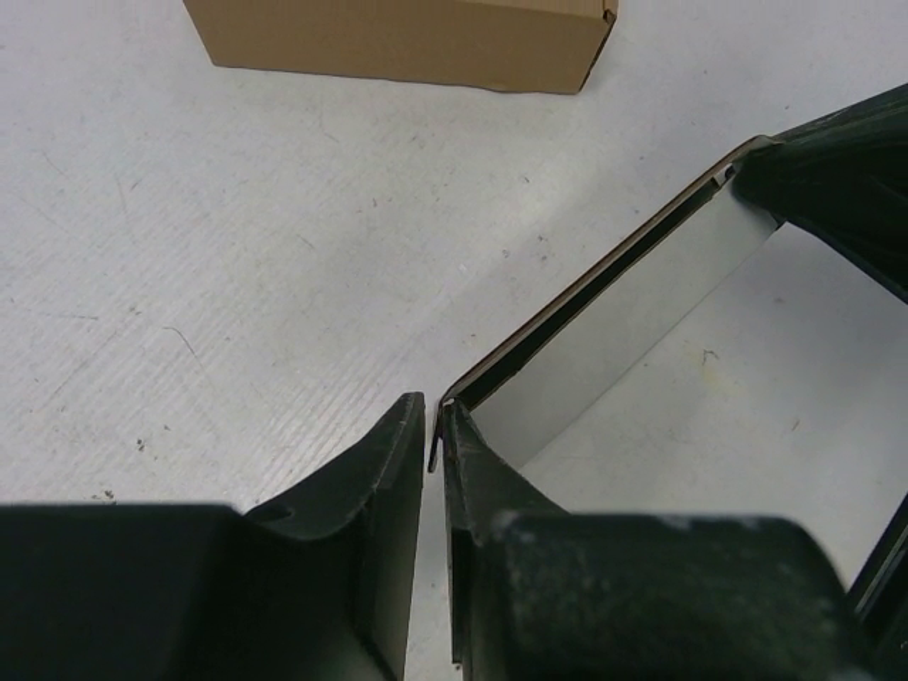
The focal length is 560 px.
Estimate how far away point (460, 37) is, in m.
0.24
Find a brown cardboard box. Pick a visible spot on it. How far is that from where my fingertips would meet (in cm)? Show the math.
Where the fingertips would meet: pixel (432, 411), depth ~ 14.9 cm
Brown cardboard box: pixel (508, 46), depth ~ 24.0 cm
Forward = object depth - fingertip depth = 24.0 - 14.9 = 9.1 cm
Right of the fingertips ~ 3.0 cm
Down from the fingertips ~ -14.7 cm
Straight-line distance = sqrt(forward**2 + right**2 + down**2) = sqrt(9.1**2 + 3.0**2 + (-14.7)**2) = 17.5 cm
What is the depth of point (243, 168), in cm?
25.5
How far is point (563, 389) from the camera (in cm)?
16.3
